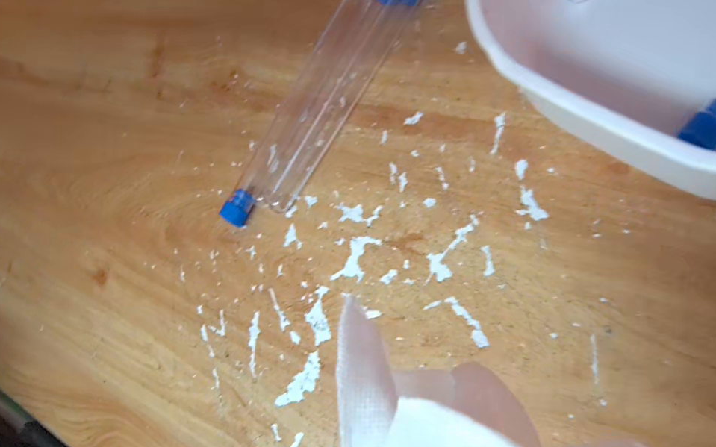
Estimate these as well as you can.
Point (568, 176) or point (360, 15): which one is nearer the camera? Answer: point (568, 176)
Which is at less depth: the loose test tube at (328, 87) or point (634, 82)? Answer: point (634, 82)
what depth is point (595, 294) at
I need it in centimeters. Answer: 21.6 centimeters
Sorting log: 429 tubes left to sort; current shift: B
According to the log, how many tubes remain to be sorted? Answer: 429 tubes
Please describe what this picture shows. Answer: Clear tubes with blue caps lie on a wooden-patterned surface marked with many irregular white patches, beside a white container and with a pale gripper in the foreground.
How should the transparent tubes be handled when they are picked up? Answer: Gently, without squeezing hard
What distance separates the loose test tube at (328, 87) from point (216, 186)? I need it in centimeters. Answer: 10.2 centimeters
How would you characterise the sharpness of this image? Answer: The image is somewhat soft and lacks fine detail.
